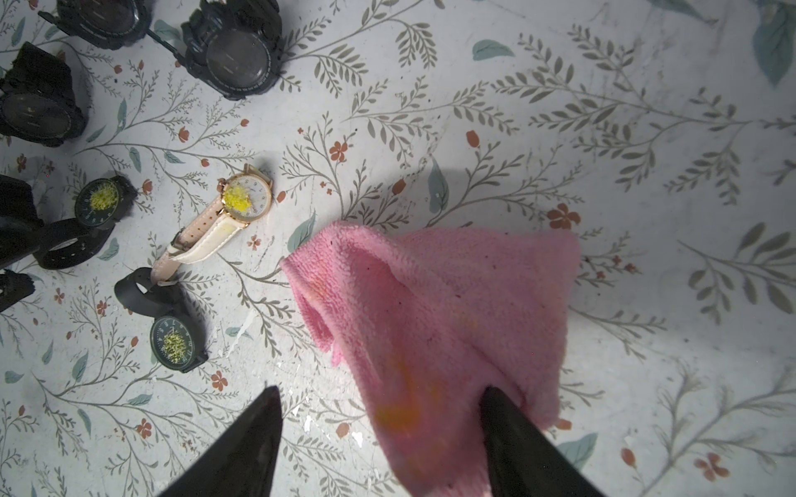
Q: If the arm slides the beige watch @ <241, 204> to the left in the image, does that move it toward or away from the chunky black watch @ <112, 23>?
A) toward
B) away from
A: A)
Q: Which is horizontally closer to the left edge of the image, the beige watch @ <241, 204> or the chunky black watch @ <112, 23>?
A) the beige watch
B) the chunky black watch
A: B)
